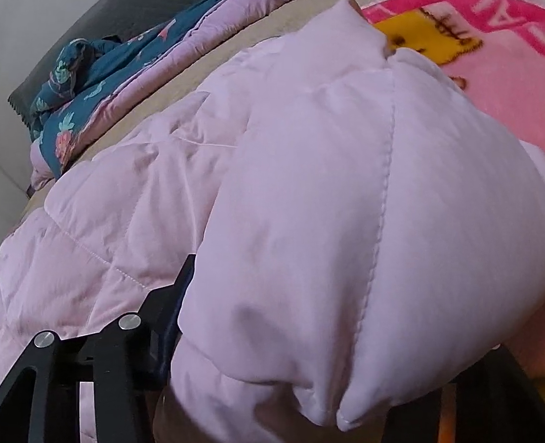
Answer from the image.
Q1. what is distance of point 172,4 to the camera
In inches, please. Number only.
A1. 51.6

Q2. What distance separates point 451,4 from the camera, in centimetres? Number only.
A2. 23.4

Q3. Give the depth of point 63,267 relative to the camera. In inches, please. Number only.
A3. 4.9

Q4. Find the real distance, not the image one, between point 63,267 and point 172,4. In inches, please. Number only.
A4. 69.5

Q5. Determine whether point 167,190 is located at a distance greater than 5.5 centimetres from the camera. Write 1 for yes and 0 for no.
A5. 1

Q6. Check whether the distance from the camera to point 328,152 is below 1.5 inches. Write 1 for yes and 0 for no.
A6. 0

